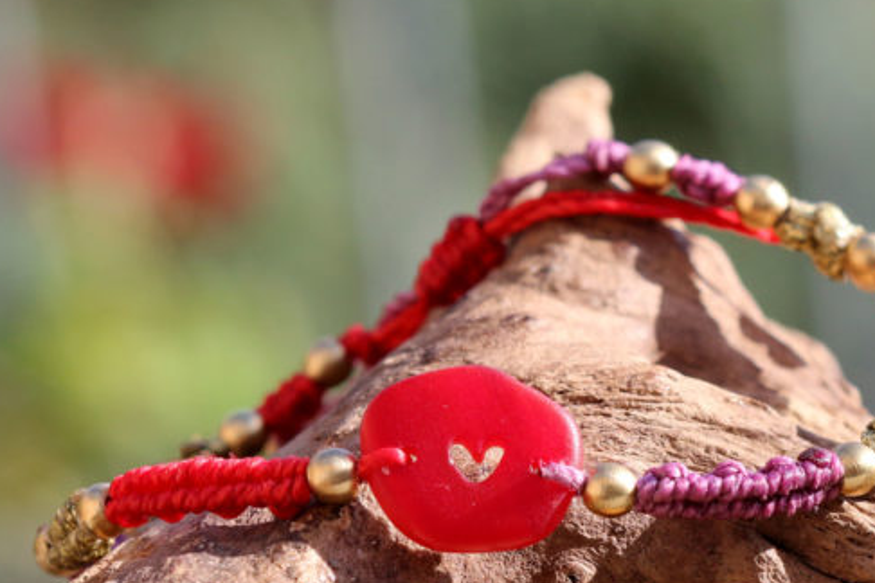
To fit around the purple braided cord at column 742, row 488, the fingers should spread 0.004 m.
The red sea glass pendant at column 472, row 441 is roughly 0.014 m across.
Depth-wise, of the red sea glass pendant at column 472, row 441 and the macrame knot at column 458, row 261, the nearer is the red sea glass pendant.
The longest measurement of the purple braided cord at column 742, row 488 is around 0.014 m.
